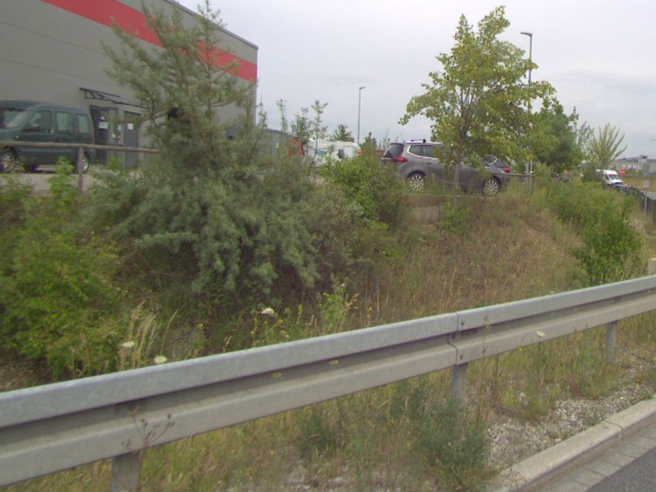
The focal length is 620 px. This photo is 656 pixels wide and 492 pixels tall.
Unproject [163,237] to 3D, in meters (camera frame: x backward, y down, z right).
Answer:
(-8.17, -0.12, -2.01)

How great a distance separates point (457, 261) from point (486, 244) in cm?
143

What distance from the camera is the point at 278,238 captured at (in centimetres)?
878

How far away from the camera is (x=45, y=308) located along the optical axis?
7.39m

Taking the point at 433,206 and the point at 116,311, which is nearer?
the point at 116,311

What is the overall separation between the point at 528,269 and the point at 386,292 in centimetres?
413

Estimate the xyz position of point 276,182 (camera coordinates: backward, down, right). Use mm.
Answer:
(-9396, -904, -733)

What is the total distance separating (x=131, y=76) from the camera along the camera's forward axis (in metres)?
8.08

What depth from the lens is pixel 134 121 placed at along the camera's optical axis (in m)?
8.67

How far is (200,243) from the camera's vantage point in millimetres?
8339

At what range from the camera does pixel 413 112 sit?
14379 mm

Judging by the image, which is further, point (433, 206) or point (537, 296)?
point (433, 206)

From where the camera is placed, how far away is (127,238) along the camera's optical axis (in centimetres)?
920

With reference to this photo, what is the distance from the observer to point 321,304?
10.2m

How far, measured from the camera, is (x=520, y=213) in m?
15.7

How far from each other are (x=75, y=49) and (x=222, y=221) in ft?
54.6

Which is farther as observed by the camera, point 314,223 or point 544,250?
point 544,250

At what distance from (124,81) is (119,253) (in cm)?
204

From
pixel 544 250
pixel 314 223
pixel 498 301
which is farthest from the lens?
pixel 544 250

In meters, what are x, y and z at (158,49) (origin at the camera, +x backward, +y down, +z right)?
(-9.03, -2.67, -2.34)

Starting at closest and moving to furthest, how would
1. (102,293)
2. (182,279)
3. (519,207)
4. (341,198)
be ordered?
(102,293), (182,279), (341,198), (519,207)

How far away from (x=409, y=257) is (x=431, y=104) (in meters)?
4.17

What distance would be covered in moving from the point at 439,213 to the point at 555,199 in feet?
12.8
